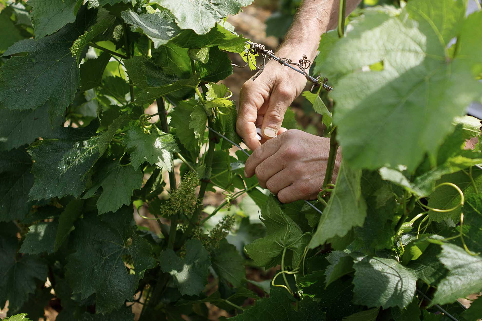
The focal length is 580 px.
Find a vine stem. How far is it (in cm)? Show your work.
Pixel: (204, 182)
Opposite edges: (183, 242), (198, 84)
Apparent span = sqrt((198 - 183)^2 + (242 - 84)^2) = 159 px
Real span ≈ 25.0 cm
Depth = focal length * real span / apparent span = 580 * 25.0 / 159 = 91.2 cm
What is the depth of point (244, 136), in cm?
89.8
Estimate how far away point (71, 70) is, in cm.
82.2
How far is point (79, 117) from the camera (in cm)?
109.6
